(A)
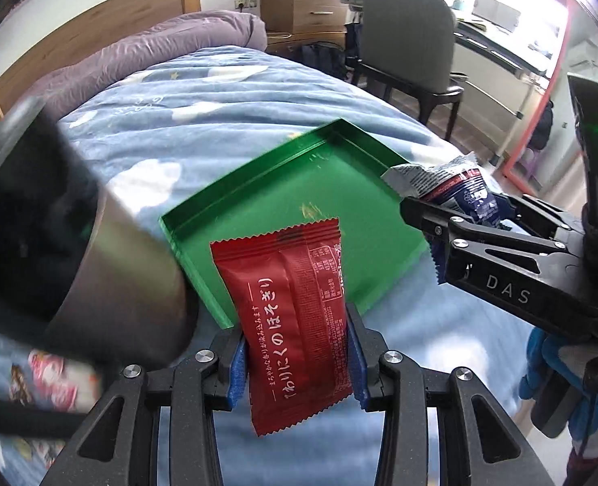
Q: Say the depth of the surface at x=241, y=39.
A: 82.0 centimeters.
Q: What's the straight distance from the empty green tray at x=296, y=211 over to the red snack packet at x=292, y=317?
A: 21.4 centimeters.
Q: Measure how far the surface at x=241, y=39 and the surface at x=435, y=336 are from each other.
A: 124.1 centimeters.
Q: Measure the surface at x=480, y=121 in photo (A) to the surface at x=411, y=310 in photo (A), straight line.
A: 165.0 centimeters.
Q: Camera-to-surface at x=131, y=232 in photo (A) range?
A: 14.3 centimeters.
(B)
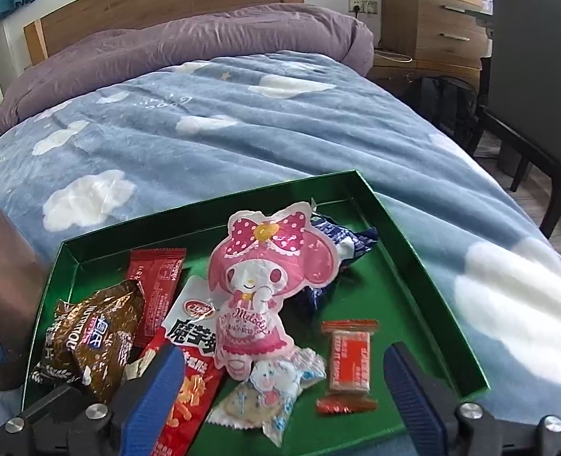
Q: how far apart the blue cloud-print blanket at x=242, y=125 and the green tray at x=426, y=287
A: 34.6 centimeters.
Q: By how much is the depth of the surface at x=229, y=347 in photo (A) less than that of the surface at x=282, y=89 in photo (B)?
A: 51.1 centimeters.
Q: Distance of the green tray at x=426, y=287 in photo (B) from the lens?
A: 19.4 centimeters.
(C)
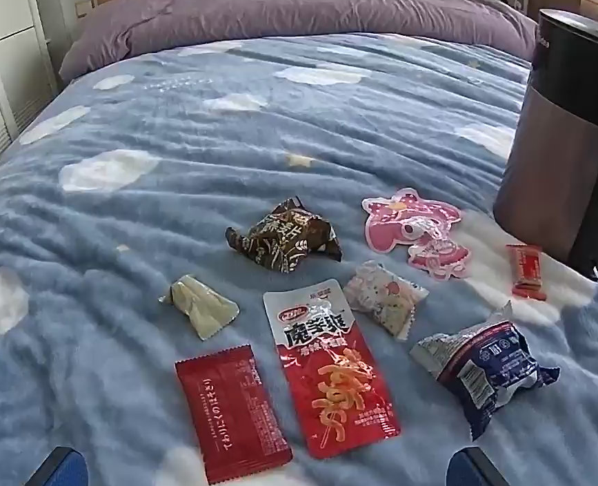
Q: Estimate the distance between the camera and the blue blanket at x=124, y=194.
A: 45.9 centimeters.
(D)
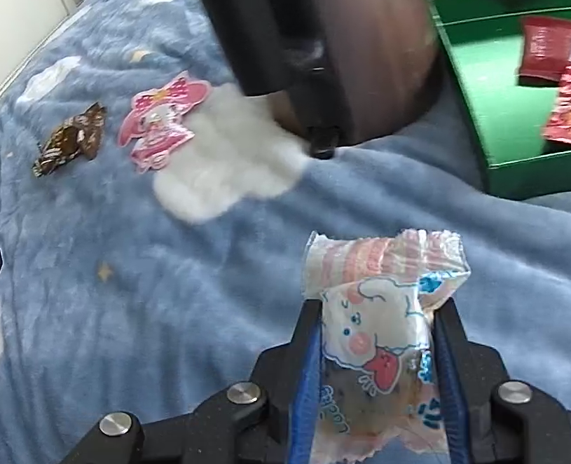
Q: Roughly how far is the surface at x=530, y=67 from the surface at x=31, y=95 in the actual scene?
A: 70.4 centimeters.
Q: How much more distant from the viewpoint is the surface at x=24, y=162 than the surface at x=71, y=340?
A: 18.1 centimeters.
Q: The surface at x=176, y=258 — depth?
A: 28.3 centimeters.
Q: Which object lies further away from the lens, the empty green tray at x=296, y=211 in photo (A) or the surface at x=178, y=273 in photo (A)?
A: The empty green tray at x=296, y=211 in photo (A).
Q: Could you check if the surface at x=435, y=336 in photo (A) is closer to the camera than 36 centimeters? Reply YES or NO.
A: YES.
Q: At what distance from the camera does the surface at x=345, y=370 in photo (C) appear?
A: 27.6 centimeters.
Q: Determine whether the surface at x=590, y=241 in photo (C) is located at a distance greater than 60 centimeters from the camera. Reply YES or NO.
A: NO.
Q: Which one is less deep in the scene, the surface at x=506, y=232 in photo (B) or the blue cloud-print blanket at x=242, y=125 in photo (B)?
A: The surface at x=506, y=232 in photo (B).
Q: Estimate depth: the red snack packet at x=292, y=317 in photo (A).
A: 9.1 centimeters.
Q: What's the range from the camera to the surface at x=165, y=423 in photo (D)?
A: 8.3 centimeters.
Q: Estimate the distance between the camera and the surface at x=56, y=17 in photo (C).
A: 150.2 centimeters.
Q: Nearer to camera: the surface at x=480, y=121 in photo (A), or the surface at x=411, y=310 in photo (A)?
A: The surface at x=411, y=310 in photo (A).
